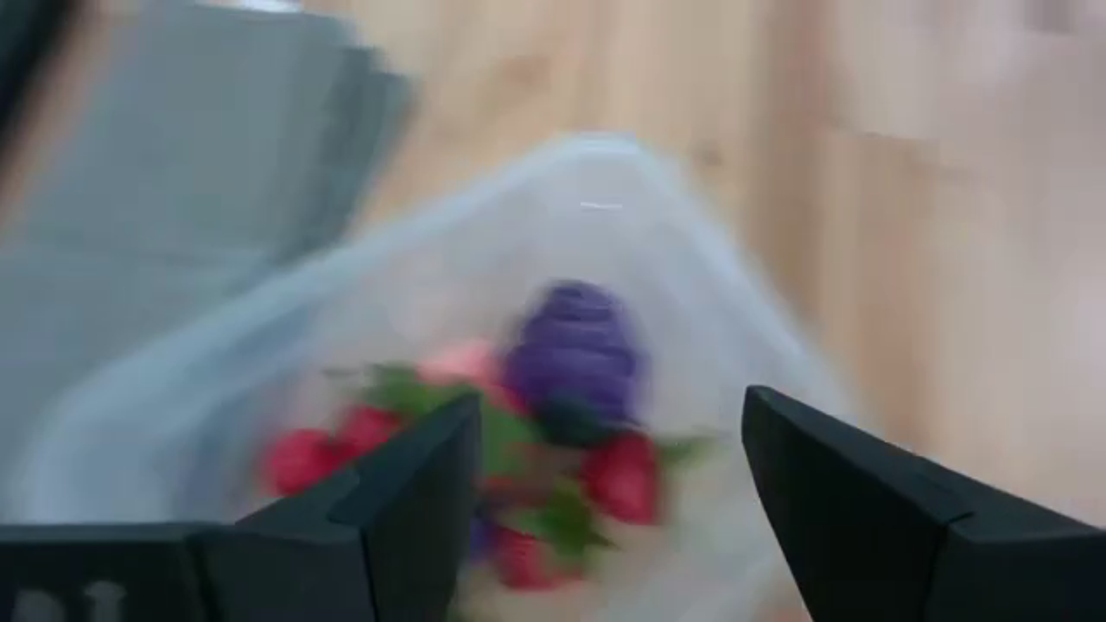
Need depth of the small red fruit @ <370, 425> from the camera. Roughly 18.0 cm.
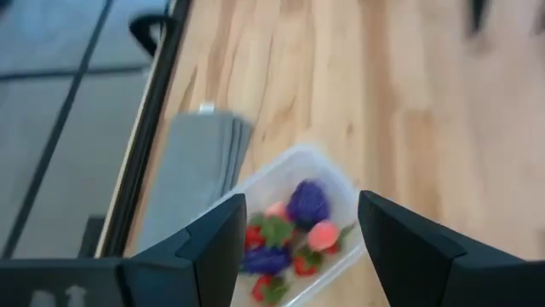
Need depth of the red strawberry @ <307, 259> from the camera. Roughly 29.2 cm.
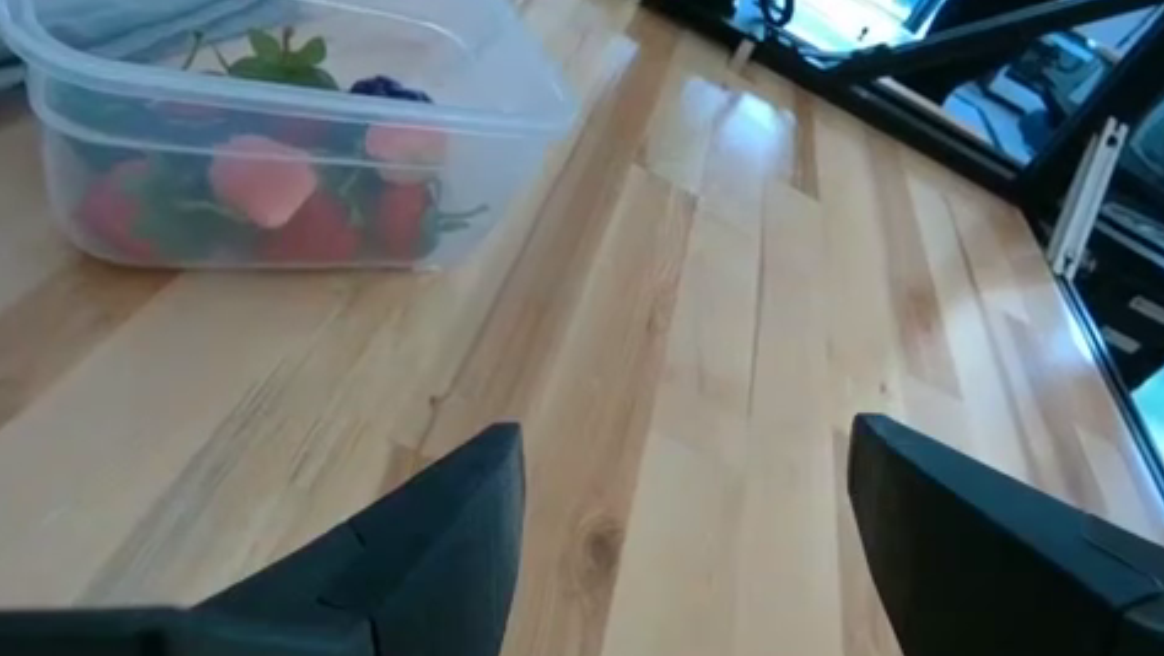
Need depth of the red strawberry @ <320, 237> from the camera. Roughly 27.5 cm.
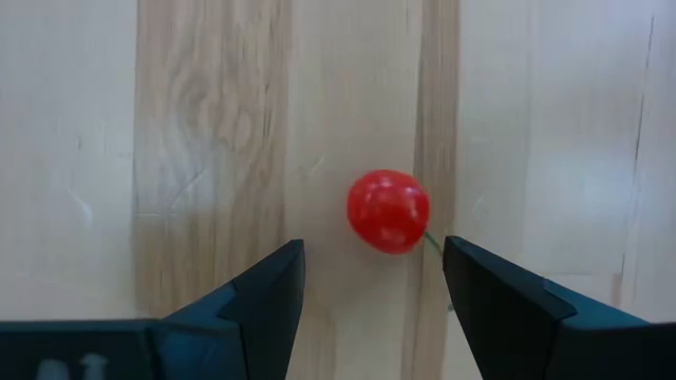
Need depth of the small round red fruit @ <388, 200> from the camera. Roughly 10.6 cm.
